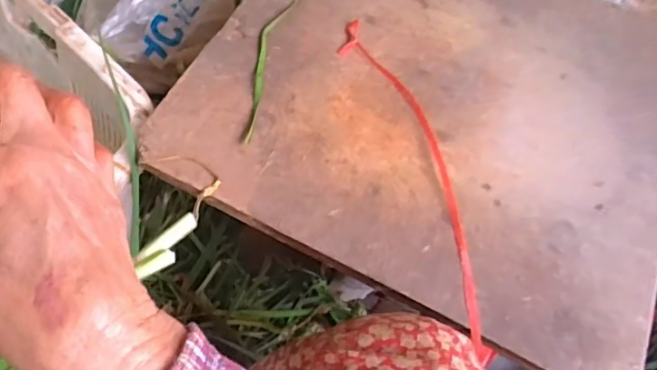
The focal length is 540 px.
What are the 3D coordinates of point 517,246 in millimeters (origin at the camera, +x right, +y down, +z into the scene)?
(145, 51, 473)

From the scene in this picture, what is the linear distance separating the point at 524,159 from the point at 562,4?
222 mm

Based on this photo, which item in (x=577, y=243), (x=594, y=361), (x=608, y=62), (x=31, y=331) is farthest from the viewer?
(x=608, y=62)

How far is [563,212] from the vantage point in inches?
19.65

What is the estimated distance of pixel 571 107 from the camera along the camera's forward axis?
56.6 cm

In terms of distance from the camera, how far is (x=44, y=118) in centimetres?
20.4

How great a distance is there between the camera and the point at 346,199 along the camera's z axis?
0.460m

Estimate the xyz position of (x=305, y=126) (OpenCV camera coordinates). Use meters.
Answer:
(-0.023, -0.050, 0.489)

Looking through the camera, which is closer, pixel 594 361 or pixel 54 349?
pixel 54 349

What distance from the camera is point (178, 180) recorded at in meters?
0.436

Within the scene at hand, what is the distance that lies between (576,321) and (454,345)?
12.4 cm

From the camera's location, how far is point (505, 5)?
2.068 feet

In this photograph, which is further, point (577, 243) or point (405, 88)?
point (405, 88)

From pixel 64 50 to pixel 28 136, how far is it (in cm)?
37.1

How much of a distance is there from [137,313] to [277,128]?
31.5 centimetres

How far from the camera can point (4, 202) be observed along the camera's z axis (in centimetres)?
16.8

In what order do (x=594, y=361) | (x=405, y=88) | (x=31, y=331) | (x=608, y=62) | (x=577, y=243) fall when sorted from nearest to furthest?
(x=31, y=331) → (x=594, y=361) → (x=577, y=243) → (x=405, y=88) → (x=608, y=62)

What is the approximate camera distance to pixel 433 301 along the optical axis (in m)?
0.428

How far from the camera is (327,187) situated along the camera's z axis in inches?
18.20

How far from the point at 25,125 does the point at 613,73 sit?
561 millimetres

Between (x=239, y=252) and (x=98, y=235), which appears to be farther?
(x=239, y=252)

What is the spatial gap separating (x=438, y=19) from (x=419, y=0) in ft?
0.102

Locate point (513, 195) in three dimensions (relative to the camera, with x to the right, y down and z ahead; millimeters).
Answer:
(149, 11, 499)
